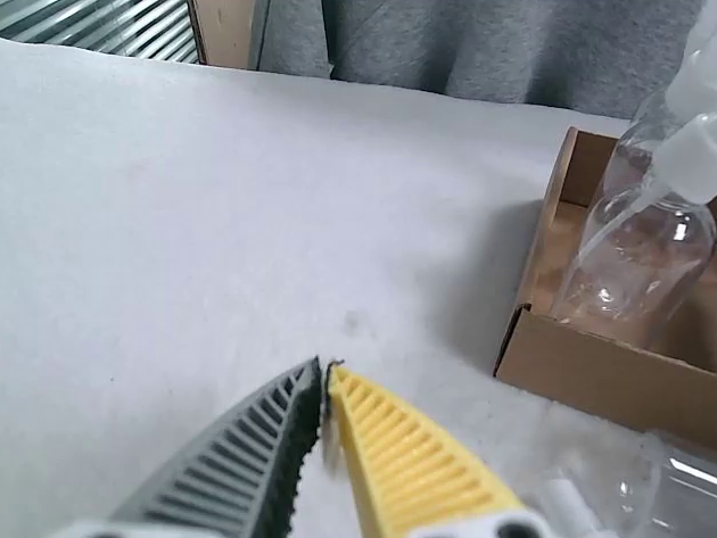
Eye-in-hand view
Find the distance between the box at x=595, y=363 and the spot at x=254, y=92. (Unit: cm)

35.9 centimetres

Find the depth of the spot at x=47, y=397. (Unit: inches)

8.9 inches

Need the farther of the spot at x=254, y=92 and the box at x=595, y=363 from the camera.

The spot at x=254, y=92

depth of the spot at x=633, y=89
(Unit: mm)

403 millimetres

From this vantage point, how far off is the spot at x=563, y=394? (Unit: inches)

8.9 inches

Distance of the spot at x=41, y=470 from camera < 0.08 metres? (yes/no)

No

